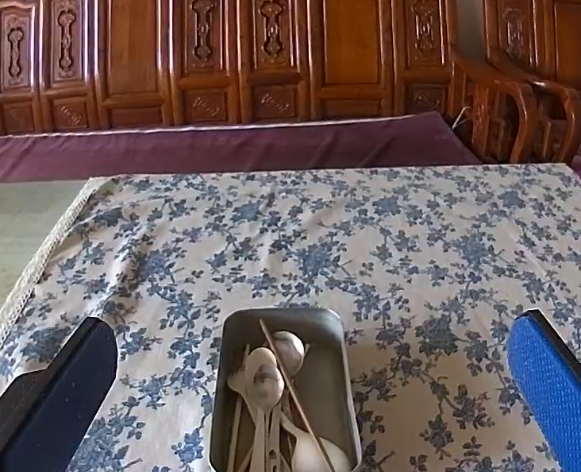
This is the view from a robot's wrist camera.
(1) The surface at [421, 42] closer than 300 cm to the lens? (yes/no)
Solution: yes
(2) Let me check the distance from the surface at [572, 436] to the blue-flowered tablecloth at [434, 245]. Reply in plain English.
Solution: It comes to 64.1 cm.
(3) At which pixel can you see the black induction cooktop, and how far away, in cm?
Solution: I can't find the black induction cooktop in this picture.
